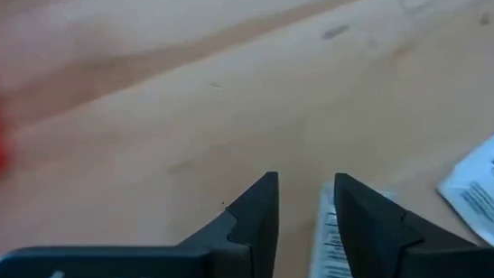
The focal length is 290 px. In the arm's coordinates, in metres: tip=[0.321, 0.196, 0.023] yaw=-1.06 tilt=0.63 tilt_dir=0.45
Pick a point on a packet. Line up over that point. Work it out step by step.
Packet: pixel (329, 243)
Where the gripper would land: (306, 193)
Offset right in the image: about 0.009 m
Offset up in the image: about -0.020 m
Image right, in the arm's axes = (cos(yaw), sin(yaw)) = (cos(-1.06), sin(-1.06)) = (0.489, -0.872)
Image up, in the arm's axes = (-sin(yaw), cos(yaw)) = (0.872, 0.489)
Move = offset right * image right + offset up * image up = 0.009 * (0.489, -0.872) + (-0.020) * (0.872, 0.489) = (-0.013, -0.018) m
New position = tip + move = (0.321, 0.196) + (-0.013, -0.018) = (0.308, 0.178) m
Length of the move = sqrt((-0.013)^2 + (-0.018)^2) = 0.022 m
Lined up already (within 0.02 m)? 0.022 >= 0.02, so no
